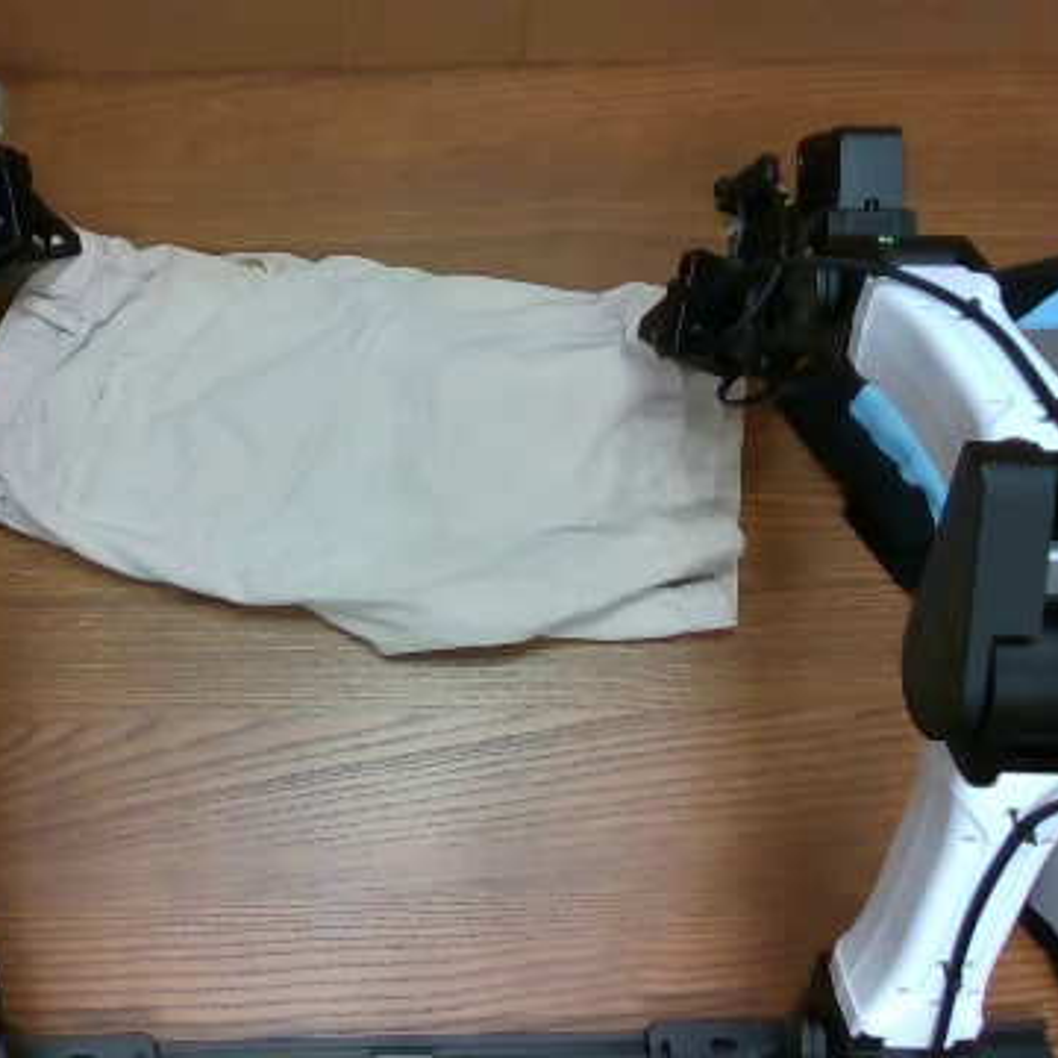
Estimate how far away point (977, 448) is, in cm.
52.9
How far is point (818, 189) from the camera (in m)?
0.78
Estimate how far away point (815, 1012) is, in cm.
70.9
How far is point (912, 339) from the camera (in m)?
0.64
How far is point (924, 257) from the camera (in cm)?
69.1
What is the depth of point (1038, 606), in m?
0.52
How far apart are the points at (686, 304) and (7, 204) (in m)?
0.44
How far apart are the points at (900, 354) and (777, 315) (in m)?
0.16
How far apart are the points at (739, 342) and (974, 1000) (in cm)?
40.2
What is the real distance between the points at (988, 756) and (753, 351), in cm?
36.1
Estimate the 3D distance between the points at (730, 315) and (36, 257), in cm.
45.4
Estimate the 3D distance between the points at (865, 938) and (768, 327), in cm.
36.1
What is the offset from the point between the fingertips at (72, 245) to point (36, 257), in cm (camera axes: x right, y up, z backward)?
-1.1, -2.1, 6.2
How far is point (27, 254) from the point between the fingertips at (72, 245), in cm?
7.8
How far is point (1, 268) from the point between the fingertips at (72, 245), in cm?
8.5
